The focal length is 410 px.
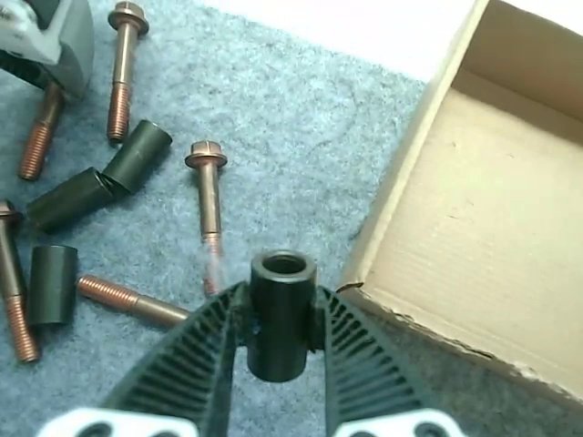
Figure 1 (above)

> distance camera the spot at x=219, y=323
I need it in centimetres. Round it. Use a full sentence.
The z-distance from the camera to the spot at x=219, y=323 is 10 cm.
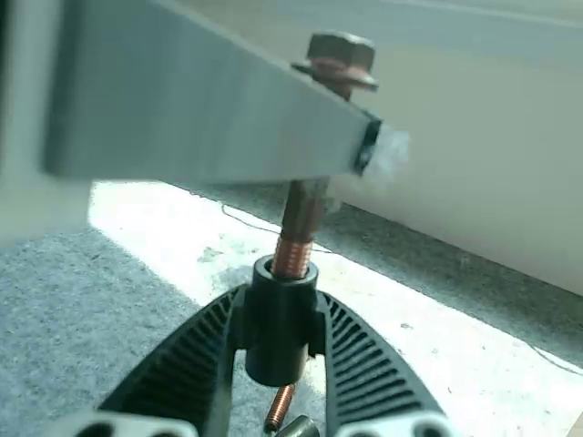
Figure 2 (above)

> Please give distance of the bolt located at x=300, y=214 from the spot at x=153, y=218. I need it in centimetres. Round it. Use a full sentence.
The distance of the bolt located at x=300, y=214 from the spot at x=153, y=218 is about 36 cm.
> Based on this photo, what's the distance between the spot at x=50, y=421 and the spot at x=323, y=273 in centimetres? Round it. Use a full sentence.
The Euclidean distance from the spot at x=50, y=421 to the spot at x=323, y=273 measures 24 cm.
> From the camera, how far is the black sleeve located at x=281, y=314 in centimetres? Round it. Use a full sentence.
The black sleeve located at x=281, y=314 has a depth from the camera of 12 cm.
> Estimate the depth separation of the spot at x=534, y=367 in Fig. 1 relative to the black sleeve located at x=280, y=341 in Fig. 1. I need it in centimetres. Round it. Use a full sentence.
Depth-wise, the spot at x=534, y=367 in Fig. 1 exceeds the black sleeve located at x=280, y=341 in Fig. 1 by 8 cm.
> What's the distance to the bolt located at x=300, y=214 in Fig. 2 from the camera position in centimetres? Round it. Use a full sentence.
Measured from the camera, the bolt located at x=300, y=214 in Fig. 2 is 11 cm away.
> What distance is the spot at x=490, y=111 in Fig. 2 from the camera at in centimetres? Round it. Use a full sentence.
In camera coordinates, the spot at x=490, y=111 in Fig. 2 has a depth of 41 cm.
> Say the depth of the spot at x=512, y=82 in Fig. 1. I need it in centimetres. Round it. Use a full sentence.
From the look of it, the spot at x=512, y=82 in Fig. 1 is 23 cm from the camera.
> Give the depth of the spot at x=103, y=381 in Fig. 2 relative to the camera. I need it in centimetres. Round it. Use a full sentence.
Along the camera's viewing axis, the spot at x=103, y=381 in Fig. 2 is 25 cm out.
